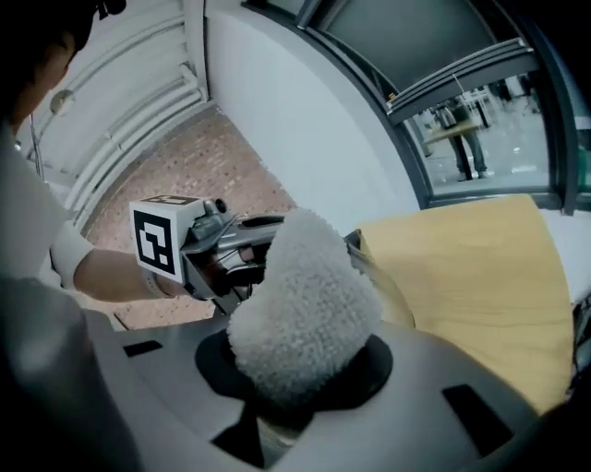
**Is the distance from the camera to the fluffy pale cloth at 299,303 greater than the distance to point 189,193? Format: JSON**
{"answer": false}

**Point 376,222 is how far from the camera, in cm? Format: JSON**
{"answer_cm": 52.6}

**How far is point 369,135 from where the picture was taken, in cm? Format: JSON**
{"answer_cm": 54.2}

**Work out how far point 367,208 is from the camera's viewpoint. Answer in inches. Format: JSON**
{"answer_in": 31.3}

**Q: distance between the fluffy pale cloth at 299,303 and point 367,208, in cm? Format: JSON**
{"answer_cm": 88.4}

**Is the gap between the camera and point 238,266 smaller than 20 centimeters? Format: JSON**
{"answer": true}

